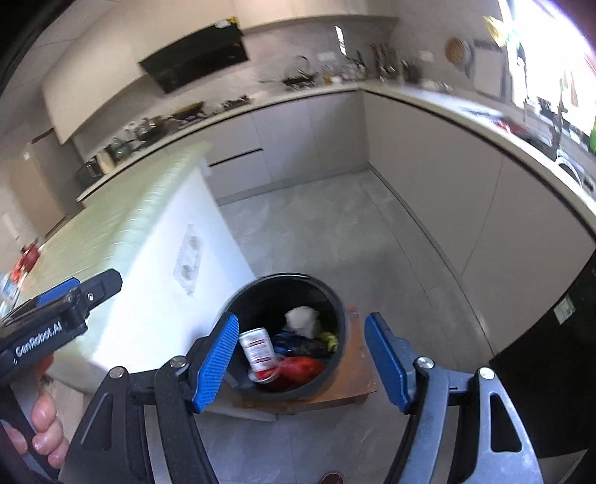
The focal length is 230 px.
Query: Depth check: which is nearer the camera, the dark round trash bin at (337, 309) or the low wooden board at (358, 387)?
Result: The dark round trash bin
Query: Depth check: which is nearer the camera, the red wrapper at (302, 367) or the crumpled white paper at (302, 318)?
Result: The red wrapper
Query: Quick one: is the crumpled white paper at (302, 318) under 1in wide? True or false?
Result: False
